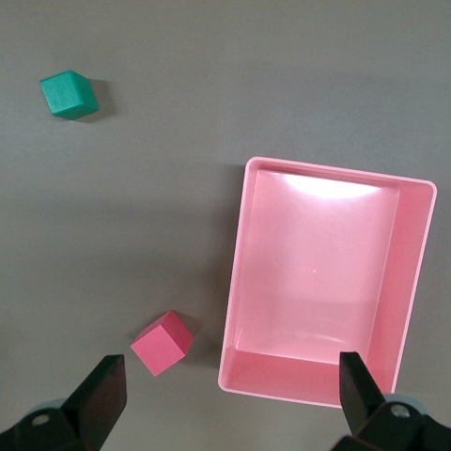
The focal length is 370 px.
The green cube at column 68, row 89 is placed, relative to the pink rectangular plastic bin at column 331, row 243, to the left in this shot.
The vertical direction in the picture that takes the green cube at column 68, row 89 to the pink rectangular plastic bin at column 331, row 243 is down.
